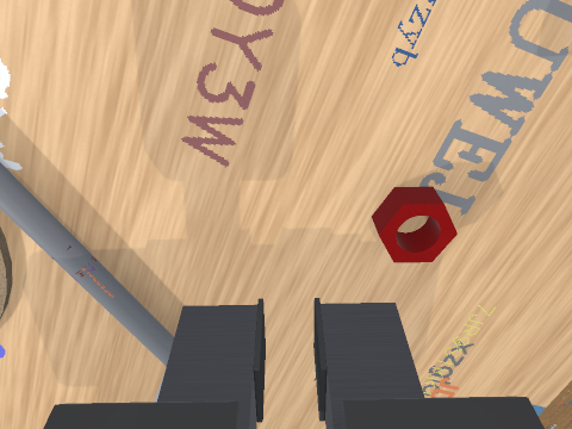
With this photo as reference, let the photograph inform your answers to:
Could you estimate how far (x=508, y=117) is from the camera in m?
0.13

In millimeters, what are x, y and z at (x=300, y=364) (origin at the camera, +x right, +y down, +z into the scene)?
(5, 53, 175)

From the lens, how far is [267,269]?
153mm

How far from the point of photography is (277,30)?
11.7 cm

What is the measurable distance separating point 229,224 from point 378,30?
0.216 feet

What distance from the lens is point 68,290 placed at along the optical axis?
153 mm

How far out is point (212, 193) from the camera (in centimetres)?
13.8

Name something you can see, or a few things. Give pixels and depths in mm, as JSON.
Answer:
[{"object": "nut", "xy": [420, 238], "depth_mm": 145}, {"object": "pen", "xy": [29, 213], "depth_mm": 130}]

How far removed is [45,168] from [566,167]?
14.3 centimetres

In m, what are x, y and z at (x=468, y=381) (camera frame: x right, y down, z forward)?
(0.068, 0.063, 0.185)

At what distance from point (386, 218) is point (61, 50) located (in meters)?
0.09

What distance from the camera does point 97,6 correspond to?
0.11 metres

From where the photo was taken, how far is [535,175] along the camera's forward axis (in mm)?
141

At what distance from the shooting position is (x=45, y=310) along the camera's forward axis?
15.7 centimetres
